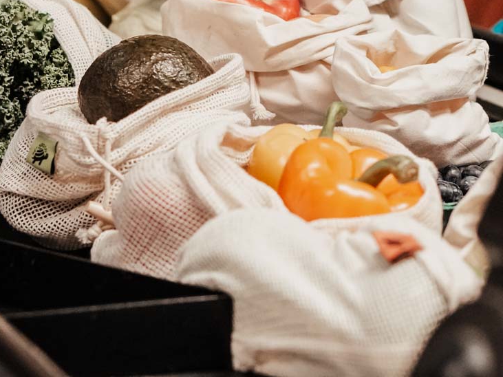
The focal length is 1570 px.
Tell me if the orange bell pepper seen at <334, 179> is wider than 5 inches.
no
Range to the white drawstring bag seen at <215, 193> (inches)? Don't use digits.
forty inches
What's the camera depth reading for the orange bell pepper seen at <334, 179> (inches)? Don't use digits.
forty inches
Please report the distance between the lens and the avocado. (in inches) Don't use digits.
forty-five inches
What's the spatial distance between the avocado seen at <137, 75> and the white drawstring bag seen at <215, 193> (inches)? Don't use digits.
six inches
